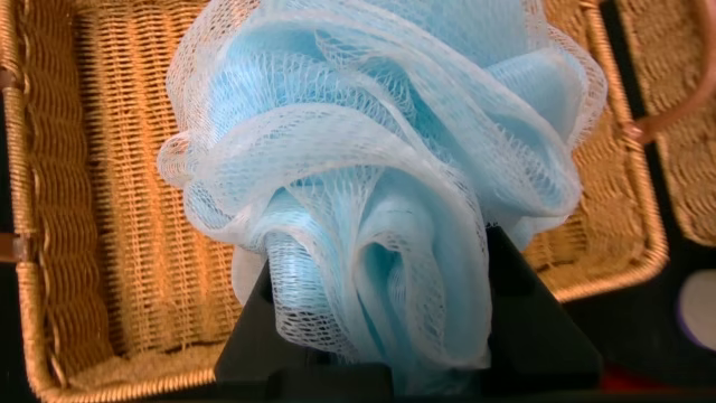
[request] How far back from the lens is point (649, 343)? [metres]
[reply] roughly 0.294 m
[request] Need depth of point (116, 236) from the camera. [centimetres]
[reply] roughly 27.2 cm
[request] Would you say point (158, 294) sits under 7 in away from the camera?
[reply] no
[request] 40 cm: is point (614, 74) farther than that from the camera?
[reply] no
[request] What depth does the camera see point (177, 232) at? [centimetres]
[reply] roughly 27.7 cm
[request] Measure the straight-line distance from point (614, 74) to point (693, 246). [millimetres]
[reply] roughly 179 mm
